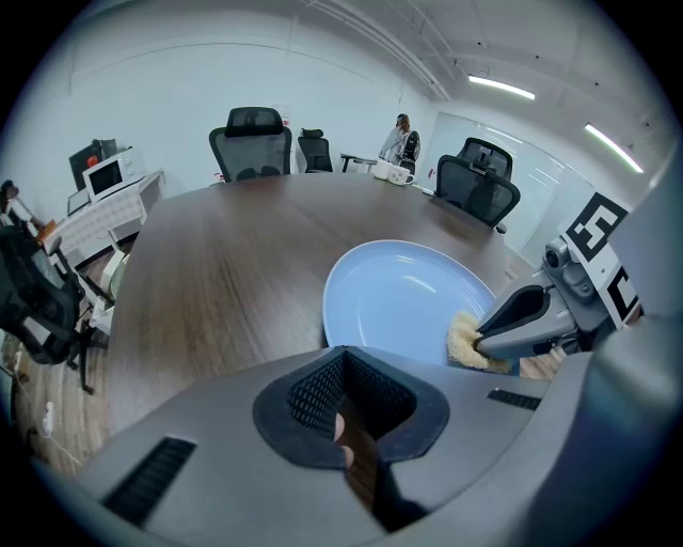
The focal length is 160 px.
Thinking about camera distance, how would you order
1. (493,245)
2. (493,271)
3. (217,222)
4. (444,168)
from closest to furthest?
(217,222), (493,271), (493,245), (444,168)

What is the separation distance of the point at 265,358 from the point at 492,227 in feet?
4.256

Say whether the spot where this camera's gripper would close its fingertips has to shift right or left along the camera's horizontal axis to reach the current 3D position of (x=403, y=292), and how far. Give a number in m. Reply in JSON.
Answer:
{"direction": "right", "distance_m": 0.075}

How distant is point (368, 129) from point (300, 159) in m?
1.818

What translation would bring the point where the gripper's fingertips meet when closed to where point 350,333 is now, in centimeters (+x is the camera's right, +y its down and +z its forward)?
(-0.1, 1.0, 4.3)

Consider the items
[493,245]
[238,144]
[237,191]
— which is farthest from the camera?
[238,144]

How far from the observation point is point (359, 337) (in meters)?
0.155

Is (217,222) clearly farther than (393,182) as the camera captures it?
No

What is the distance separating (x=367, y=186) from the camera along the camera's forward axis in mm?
658

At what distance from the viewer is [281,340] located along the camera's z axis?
0.143 m

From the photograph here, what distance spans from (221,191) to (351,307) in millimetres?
525

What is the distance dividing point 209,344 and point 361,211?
0.413 meters

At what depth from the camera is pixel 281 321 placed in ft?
0.518

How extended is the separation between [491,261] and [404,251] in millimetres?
341

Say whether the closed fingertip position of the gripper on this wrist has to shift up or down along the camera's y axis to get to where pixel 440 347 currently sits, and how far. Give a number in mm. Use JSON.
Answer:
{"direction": "down", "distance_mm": 36}

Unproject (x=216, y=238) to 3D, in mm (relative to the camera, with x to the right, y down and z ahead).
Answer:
(-219, -54, 235)

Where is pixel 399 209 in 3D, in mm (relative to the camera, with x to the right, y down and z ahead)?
(181, -194, 491)

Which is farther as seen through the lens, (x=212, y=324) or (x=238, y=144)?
(x=238, y=144)

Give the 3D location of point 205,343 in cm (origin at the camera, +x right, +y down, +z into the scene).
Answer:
(-13.3, 7.1, 12.0)

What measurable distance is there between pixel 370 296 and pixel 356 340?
61 mm

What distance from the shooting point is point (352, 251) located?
0.208 meters

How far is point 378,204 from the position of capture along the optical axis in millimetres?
487

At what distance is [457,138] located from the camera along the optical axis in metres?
3.168

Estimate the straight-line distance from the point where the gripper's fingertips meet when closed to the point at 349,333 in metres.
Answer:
0.044

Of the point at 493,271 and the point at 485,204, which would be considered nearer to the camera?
the point at 493,271

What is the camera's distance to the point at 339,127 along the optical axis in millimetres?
2471

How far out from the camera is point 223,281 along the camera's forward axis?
178 mm
